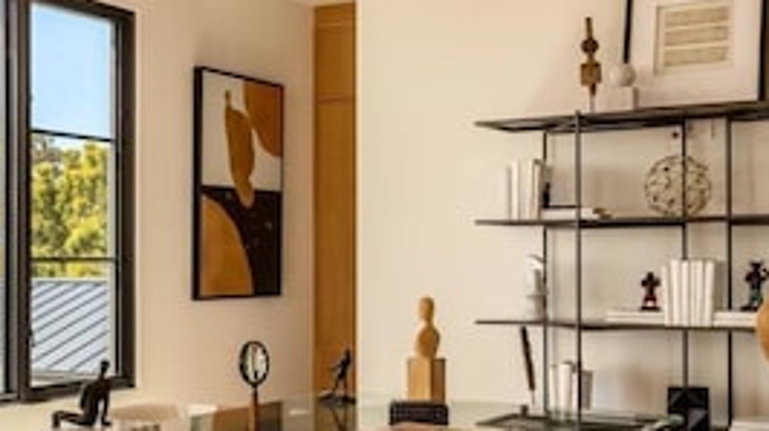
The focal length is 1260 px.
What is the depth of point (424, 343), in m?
3.84
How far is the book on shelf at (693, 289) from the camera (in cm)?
485.5
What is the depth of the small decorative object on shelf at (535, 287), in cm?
531.2
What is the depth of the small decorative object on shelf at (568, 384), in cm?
509.4
